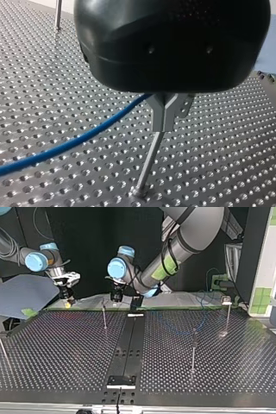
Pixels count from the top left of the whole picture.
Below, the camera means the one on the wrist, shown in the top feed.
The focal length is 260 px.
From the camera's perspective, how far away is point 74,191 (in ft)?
0.83

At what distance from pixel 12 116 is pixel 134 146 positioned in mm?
154

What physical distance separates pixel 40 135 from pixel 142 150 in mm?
124

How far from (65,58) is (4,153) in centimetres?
27.0

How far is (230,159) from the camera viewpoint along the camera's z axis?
1.174 feet

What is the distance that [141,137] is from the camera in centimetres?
35.1

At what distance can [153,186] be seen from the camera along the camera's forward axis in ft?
0.92

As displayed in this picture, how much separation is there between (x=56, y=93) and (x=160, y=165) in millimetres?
190

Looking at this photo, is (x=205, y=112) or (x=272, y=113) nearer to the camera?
(x=205, y=112)

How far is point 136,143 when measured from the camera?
1.105 feet

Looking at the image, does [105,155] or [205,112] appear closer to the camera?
[105,155]

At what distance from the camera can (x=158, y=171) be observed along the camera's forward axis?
30.3cm

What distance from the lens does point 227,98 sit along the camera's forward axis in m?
0.53

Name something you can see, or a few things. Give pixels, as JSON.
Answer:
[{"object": "clip", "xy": [168, 110]}, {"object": "blue cable", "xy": [57, 148]}]

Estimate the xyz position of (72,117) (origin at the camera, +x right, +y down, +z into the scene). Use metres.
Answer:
(-0.088, 0.019, 0.350)

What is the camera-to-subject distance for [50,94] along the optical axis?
0.39 m

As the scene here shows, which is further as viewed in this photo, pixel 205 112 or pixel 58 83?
pixel 205 112

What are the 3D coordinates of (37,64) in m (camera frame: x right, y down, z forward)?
(-0.173, -0.068, 0.460)
